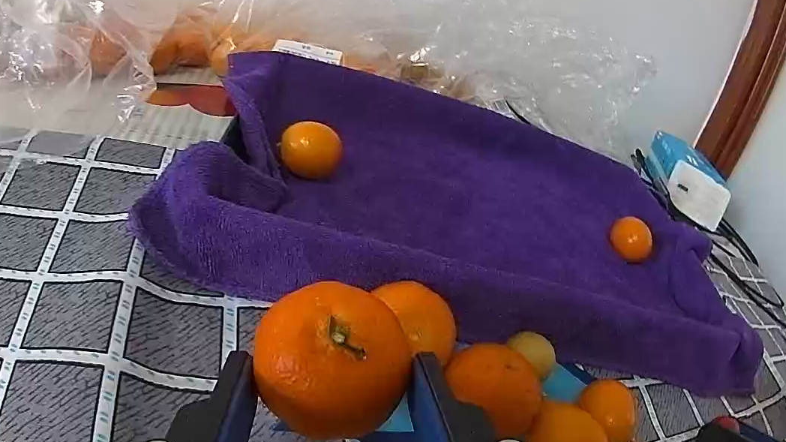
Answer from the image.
Q1. For this photo, is the bigger mandarin seen at (332, 353) or the small orange seen at (428, 323) closer to the camera?
A1. bigger mandarin

Q2. Hey, how wide's the bigger mandarin seen at (332, 353) in centimetres?
A2. 3.9

Q3. What's the z-distance of the purple towel from the camera in centimetres?
A3. 28.3

